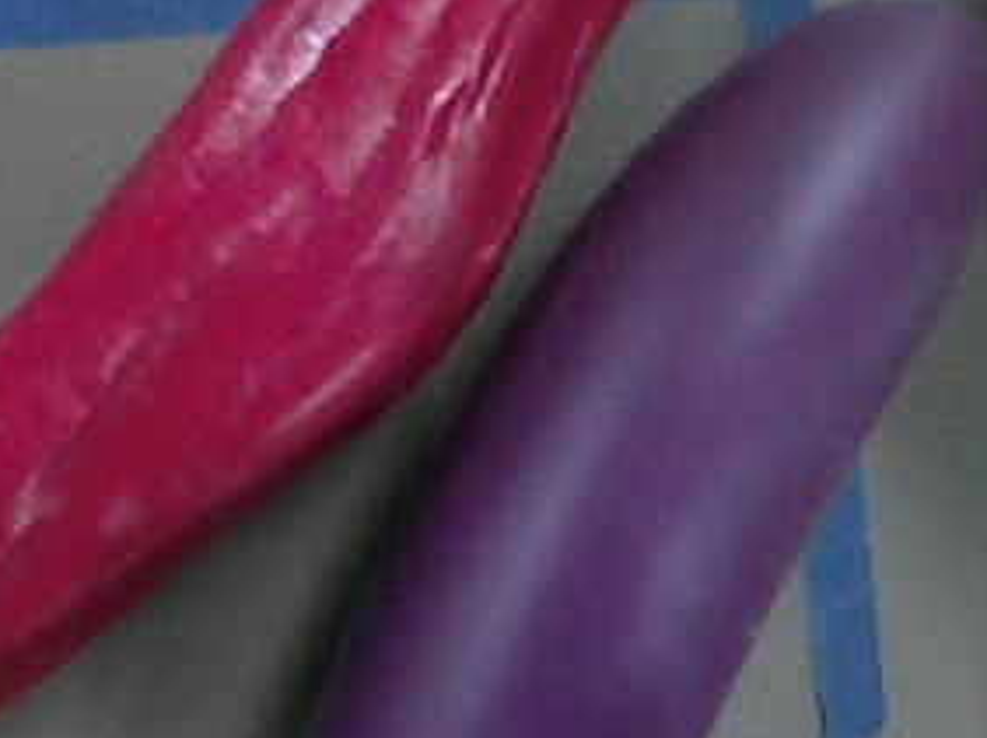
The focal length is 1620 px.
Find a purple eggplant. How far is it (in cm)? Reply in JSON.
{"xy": [666, 424], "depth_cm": 16.7}
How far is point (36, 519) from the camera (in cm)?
15.2
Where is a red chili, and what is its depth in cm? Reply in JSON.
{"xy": [306, 232], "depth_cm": 16.1}
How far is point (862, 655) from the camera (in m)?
0.209
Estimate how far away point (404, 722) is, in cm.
16.6
